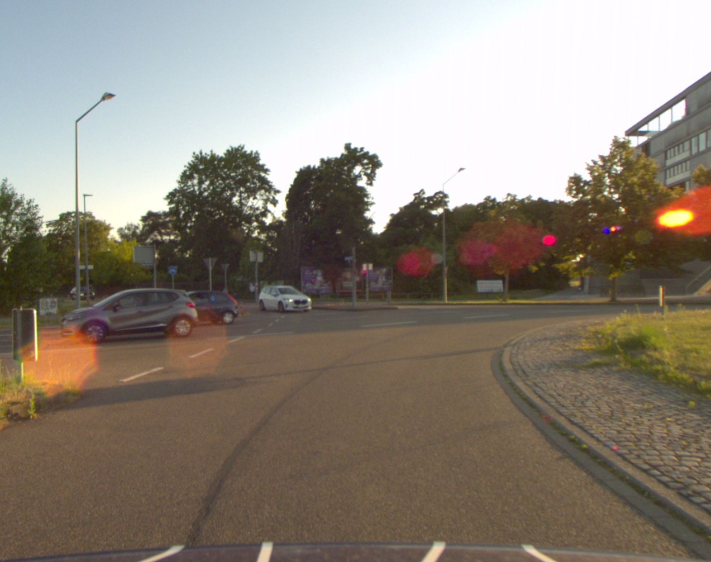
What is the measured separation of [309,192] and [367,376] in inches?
1927

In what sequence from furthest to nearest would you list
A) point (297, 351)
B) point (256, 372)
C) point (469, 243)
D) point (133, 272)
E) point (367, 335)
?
point (469, 243), point (133, 272), point (367, 335), point (297, 351), point (256, 372)

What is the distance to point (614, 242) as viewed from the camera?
143 ft

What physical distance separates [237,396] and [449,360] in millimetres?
5066

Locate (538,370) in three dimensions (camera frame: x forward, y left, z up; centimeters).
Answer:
(932, -298, -154)

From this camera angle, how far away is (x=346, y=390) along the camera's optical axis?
7881mm

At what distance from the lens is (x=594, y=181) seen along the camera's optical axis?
4716 centimetres

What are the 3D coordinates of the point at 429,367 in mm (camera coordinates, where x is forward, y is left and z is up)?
(9984, -1281, -1633)

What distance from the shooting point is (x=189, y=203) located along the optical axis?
64.3 m

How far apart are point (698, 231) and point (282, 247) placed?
121 ft

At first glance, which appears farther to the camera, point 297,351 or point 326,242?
point 326,242

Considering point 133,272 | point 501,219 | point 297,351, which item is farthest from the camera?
point 133,272

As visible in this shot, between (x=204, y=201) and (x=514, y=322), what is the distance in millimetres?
50208

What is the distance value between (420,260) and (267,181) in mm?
22753

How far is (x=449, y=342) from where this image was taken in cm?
1391

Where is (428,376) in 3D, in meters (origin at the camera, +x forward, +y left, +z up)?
(9.01, -1.14, -1.64)

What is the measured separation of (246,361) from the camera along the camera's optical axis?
35.7 ft

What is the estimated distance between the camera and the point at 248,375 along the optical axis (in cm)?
905

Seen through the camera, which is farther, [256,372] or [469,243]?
[469,243]

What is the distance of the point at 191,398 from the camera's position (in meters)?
7.23

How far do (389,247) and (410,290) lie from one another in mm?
10780

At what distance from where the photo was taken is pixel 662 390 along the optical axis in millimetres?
7467

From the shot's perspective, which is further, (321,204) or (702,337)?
(321,204)
